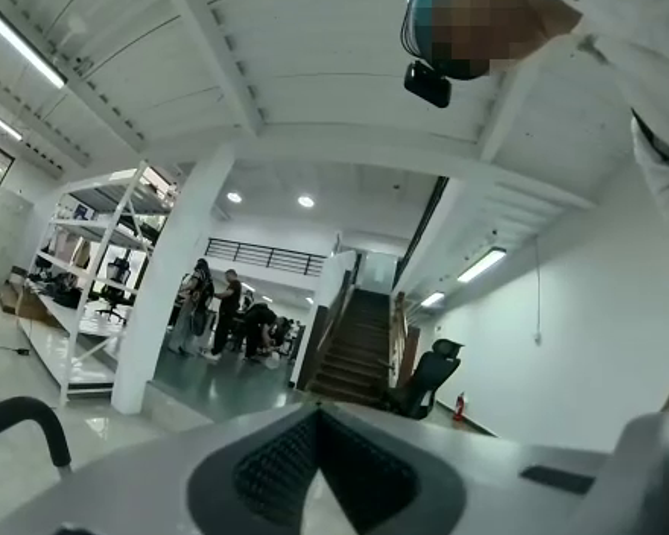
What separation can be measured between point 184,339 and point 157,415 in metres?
1.84

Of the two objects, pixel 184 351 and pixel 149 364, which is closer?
pixel 149 364

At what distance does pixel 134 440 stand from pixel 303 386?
2.27 meters

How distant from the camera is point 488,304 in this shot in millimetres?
3322

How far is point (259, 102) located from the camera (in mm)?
1772

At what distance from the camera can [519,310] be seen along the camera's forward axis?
2505 millimetres

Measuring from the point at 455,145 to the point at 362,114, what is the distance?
786mm

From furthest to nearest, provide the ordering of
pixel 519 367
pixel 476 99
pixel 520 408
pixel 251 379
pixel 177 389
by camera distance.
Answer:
pixel 251 379, pixel 519 367, pixel 520 408, pixel 177 389, pixel 476 99

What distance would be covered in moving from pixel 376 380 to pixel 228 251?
5.18 meters

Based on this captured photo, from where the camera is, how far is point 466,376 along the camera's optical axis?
133.17 inches

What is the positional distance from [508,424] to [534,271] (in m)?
1.87

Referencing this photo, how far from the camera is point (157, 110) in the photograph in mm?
1862

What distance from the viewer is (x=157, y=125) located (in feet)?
6.81

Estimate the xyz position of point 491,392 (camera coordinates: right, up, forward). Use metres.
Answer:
(2.186, -1.660, 2.546)

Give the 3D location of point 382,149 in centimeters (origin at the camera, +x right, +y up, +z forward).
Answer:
(38.6, 94.7, 175.0)

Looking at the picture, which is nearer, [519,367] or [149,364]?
[149,364]

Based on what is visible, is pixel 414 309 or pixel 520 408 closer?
pixel 520 408

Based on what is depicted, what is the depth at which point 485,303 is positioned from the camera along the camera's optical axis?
343.8 cm

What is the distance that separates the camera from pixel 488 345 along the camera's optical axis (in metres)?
3.00

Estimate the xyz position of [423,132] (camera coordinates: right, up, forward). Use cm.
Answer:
(74.1, 112.8, 174.7)

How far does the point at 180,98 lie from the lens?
68.11 inches

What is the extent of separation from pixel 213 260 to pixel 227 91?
5.48 metres

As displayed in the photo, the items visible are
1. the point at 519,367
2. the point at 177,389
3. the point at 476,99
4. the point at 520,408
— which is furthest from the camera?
the point at 519,367
